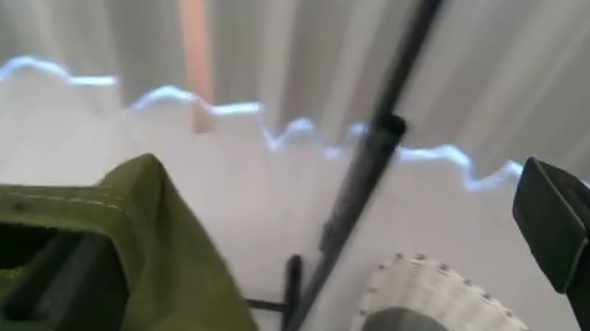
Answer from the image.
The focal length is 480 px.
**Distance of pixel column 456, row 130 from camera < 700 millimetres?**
no

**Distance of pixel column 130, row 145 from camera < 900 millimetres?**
no

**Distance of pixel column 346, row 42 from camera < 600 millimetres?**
no

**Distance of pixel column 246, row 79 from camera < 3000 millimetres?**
yes

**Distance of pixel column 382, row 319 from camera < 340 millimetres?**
no

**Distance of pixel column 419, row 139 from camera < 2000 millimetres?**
yes

